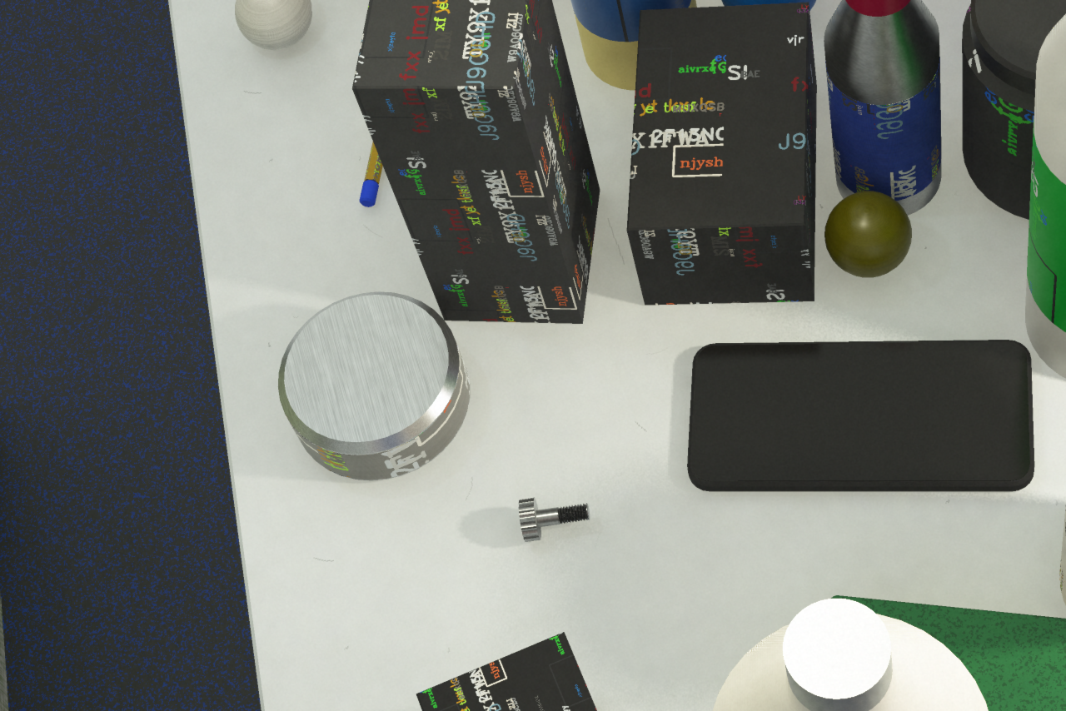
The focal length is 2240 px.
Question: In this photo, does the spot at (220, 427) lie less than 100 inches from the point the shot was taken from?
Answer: Yes

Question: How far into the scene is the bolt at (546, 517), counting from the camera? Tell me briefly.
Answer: 39.1 inches or so.

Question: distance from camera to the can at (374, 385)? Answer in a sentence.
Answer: I'd estimate 40.0 inches.

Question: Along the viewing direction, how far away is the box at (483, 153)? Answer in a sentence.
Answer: I'd say 36.8 inches.

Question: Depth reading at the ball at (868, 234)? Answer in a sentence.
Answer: That's 39.7 inches.

